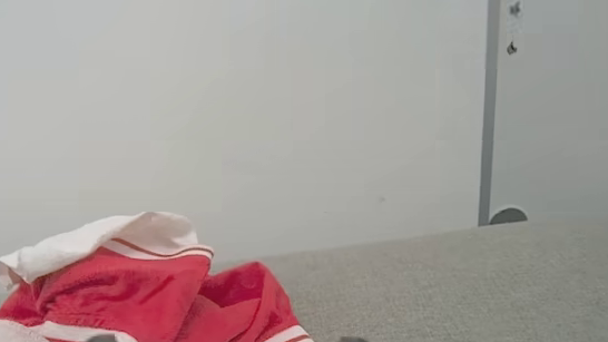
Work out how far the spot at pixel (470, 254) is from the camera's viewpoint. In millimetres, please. approx. 370 millimetres
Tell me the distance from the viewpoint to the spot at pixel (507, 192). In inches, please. approx. 24.4 inches
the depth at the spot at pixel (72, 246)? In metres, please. approx. 0.238 metres
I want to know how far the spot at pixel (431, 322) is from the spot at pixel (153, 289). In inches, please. approx. 6.0 inches
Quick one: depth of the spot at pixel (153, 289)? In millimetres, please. approx. 243 millimetres
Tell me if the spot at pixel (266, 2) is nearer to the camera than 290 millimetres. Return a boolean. false
